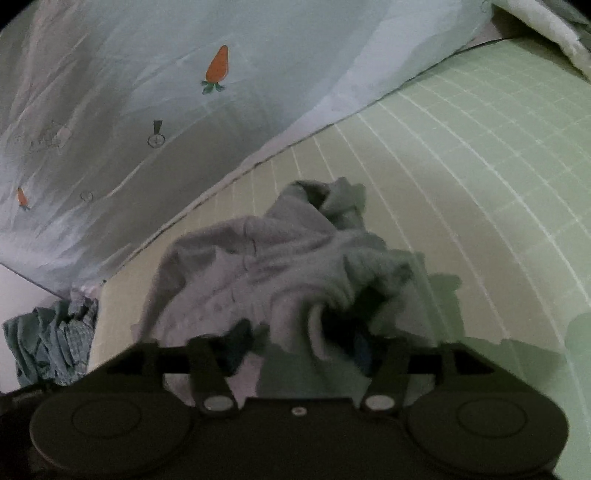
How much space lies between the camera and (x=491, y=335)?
0.536 ft

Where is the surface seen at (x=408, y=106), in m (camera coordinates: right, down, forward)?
(0.155, -0.226, 0.347)

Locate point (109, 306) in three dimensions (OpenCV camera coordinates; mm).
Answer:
(-468, 113, 544)

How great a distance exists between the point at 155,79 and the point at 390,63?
1.100 feet

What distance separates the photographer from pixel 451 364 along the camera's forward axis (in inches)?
2.83

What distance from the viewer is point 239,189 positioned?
1.470 feet

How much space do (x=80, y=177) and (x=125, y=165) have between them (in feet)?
0.345

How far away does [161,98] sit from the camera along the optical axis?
0.301m

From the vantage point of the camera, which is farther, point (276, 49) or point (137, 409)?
point (276, 49)

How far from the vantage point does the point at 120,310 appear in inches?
19.36

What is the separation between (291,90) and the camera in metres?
0.352

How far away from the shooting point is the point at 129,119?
0.308m

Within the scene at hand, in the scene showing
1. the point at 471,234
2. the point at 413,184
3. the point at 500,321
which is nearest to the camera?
the point at 500,321

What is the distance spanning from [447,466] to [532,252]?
21.5cm

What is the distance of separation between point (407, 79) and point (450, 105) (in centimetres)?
8.3

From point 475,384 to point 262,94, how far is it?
1.339 feet

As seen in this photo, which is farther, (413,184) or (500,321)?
(413,184)

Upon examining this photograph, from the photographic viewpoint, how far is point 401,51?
1.008 ft

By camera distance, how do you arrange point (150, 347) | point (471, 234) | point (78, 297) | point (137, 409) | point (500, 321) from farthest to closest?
point (78, 297) > point (471, 234) > point (500, 321) > point (150, 347) > point (137, 409)

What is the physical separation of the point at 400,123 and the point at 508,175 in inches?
6.85

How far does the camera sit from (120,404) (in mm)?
47

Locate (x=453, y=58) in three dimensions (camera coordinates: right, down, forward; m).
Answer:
(0.278, -0.375, 0.361)
